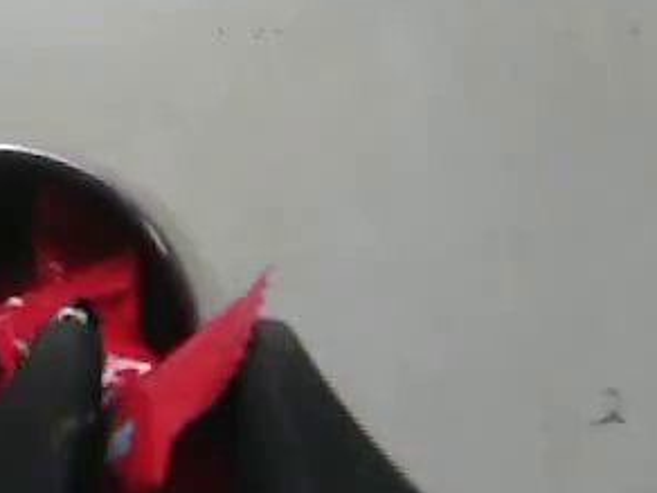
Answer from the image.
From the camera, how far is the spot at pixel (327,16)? 0.253 metres.
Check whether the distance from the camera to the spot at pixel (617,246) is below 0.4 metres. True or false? True.
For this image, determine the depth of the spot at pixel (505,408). 0.253 metres.
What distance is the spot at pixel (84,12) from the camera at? 0.247 metres.
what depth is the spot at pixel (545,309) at 0.255 metres.
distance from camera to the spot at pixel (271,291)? 0.249 metres.
